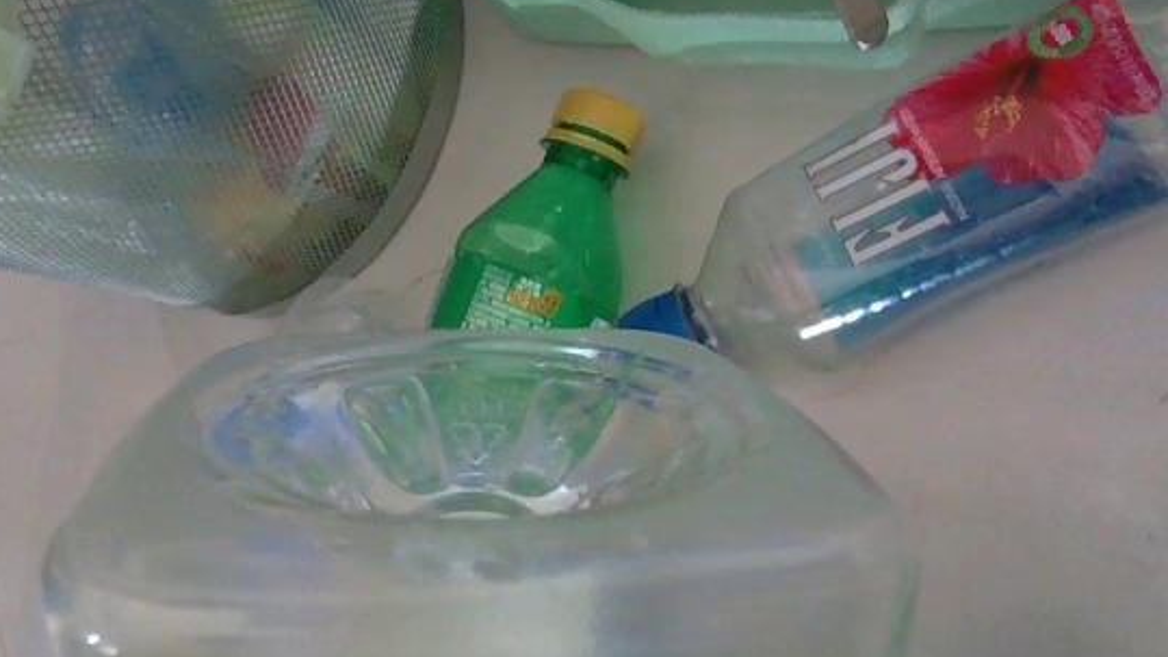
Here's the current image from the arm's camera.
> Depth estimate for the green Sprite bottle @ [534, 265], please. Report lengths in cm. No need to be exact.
27 cm.
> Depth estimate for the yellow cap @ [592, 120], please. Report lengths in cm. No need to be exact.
27 cm.
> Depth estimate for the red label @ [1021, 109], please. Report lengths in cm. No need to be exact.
20 cm.
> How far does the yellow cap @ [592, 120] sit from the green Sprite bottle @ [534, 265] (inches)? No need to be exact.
2 in.
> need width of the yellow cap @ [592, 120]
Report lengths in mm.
18 mm.
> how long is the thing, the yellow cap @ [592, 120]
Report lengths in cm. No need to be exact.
3 cm.
